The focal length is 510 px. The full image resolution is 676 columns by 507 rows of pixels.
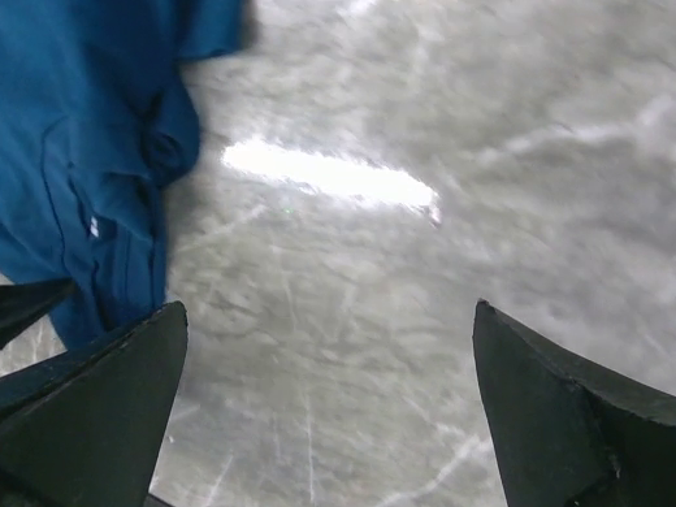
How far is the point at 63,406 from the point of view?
0.281 feet

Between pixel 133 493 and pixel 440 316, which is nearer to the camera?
pixel 133 493

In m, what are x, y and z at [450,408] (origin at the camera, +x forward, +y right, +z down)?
(0.238, 0.053, 0.073)

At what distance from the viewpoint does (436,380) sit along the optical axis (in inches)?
9.30

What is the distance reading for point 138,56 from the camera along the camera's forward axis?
213 mm

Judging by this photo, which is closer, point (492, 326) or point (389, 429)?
point (492, 326)

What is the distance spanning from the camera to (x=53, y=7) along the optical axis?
20.2 cm

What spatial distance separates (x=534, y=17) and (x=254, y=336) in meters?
0.202

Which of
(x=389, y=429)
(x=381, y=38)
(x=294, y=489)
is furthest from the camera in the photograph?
(x=294, y=489)

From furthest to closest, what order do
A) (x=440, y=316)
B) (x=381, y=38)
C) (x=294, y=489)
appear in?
(x=294, y=489) > (x=440, y=316) > (x=381, y=38)

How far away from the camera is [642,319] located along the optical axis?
183 millimetres

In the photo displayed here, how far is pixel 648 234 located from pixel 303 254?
0.143 metres

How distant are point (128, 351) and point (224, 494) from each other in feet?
0.939

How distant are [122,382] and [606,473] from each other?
9.1 centimetres

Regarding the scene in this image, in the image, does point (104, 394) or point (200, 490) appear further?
point (200, 490)

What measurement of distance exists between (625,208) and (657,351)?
56 millimetres

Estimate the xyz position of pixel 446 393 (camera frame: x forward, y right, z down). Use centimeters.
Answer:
(23.6, 5.0, 6.5)

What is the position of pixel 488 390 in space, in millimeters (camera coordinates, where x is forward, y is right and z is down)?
(134, 40, 36)

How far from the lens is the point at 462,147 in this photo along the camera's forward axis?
19.1 cm

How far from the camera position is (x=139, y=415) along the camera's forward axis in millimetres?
116

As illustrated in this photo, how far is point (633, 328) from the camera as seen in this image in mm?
186

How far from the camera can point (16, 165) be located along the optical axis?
30.3 cm

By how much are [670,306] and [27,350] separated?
43.7 cm
